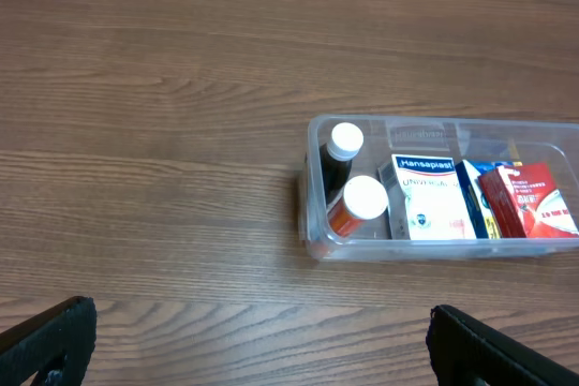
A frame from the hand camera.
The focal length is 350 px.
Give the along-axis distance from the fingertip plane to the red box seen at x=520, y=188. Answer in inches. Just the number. 10.4
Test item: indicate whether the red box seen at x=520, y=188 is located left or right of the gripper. right
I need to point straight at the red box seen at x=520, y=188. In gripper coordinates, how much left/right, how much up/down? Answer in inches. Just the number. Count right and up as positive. [11.0, -3.3]
